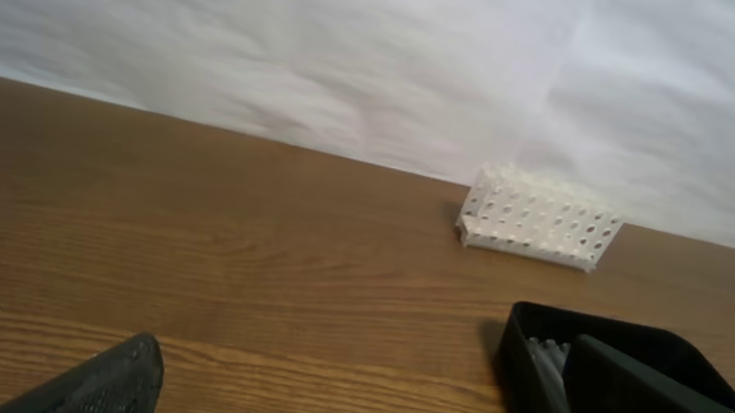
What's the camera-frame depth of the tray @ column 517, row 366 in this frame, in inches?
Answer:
12.8 in, roughly.
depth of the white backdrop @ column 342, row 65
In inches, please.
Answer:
Its depth is about 22.5 in.
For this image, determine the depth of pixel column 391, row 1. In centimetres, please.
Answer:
Looks like 53.3 cm.
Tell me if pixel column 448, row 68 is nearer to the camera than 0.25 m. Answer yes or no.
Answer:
no
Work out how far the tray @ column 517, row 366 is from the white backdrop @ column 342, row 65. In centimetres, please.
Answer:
roughly 43.3 cm
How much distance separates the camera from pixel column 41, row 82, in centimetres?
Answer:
It's roughly 57.0 cm from the lens.
